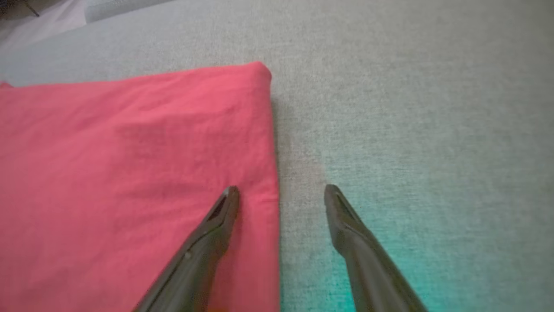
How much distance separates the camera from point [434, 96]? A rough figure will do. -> 14 centimetres.
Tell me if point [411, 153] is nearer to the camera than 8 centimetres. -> No.
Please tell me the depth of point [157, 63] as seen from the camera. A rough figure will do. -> 20 centimetres.
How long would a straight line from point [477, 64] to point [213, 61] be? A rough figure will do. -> 21 centimetres.
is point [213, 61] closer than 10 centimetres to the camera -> No.
